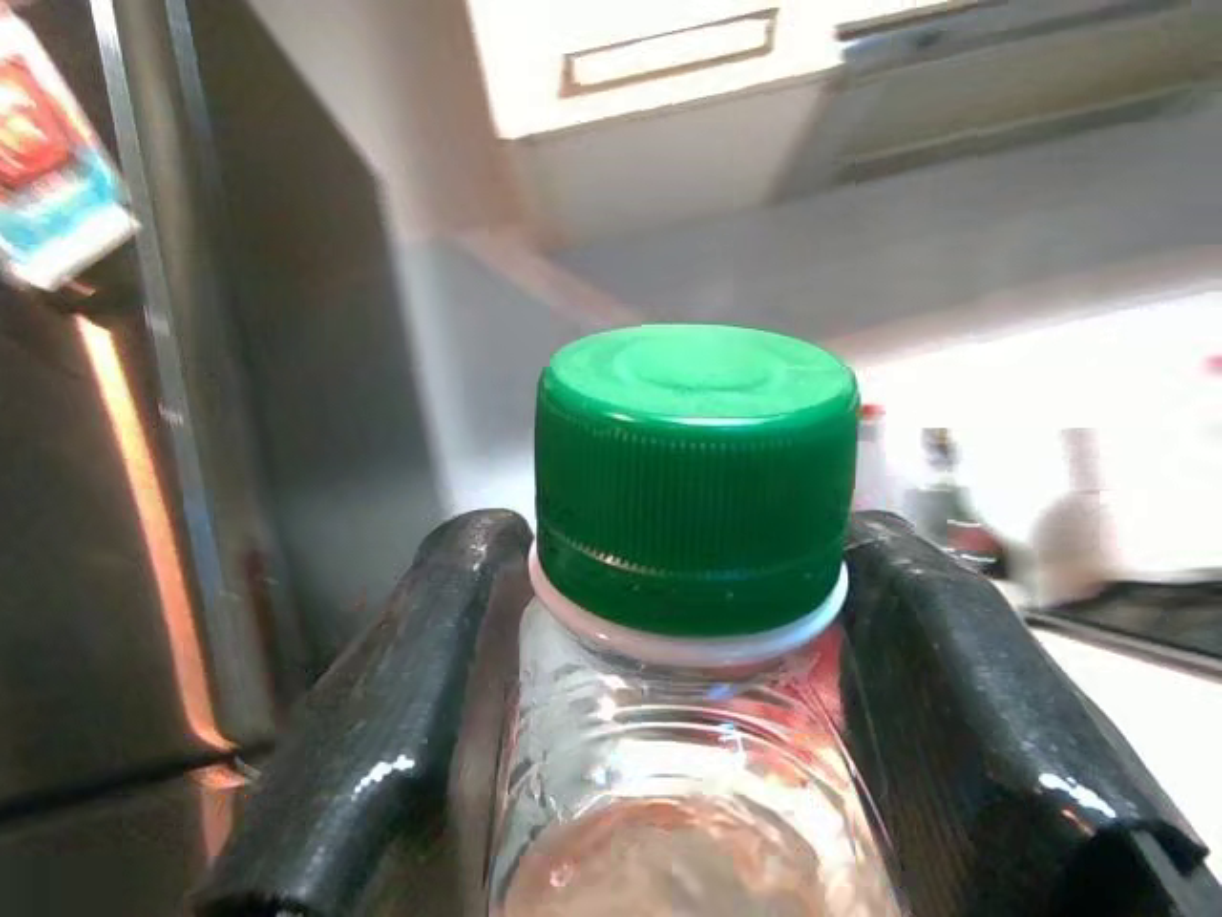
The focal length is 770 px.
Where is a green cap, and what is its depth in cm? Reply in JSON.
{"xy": [697, 444], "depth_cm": 6.2}
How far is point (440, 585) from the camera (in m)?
0.073
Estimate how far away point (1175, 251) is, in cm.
91.5
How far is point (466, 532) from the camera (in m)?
0.084
